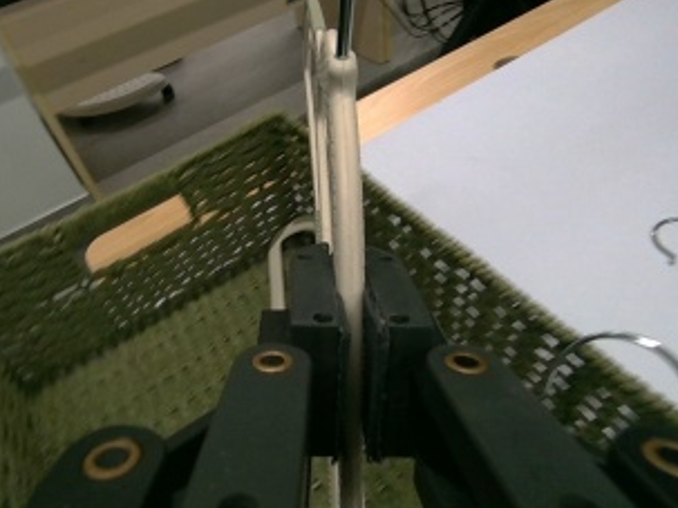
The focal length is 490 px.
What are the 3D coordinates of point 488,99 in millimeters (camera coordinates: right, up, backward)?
(160, 167, -542)

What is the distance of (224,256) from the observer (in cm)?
38.8

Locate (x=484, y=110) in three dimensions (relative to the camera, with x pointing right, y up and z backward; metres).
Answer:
(0.151, 0.151, -0.528)

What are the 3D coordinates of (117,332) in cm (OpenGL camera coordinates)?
(-17.2, -6.1, -36.1)

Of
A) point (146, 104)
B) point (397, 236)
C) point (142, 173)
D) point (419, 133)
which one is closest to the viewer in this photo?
point (397, 236)

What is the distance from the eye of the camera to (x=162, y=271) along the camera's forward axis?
0.356m

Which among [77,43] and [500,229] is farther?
[77,43]

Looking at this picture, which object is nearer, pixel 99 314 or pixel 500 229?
pixel 99 314

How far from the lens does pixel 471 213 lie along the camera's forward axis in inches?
16.88

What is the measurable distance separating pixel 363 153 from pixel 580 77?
0.257 metres

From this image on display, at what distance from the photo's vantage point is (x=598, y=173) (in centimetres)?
44.8

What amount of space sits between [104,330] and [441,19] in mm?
1945

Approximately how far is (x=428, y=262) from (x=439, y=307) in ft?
0.102

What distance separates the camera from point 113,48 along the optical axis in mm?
1236

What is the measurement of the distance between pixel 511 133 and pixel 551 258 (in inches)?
6.50

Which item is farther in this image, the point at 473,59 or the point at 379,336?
the point at 473,59

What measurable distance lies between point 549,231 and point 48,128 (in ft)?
4.207

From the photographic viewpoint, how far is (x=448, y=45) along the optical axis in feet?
5.236

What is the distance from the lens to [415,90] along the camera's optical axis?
1.972ft

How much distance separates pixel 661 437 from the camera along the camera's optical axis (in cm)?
6.3

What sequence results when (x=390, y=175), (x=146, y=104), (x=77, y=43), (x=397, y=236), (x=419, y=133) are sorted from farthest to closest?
(x=146, y=104)
(x=77, y=43)
(x=419, y=133)
(x=390, y=175)
(x=397, y=236)

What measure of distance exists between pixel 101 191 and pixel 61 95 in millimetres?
334

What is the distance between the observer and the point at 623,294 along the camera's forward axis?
1.188ft
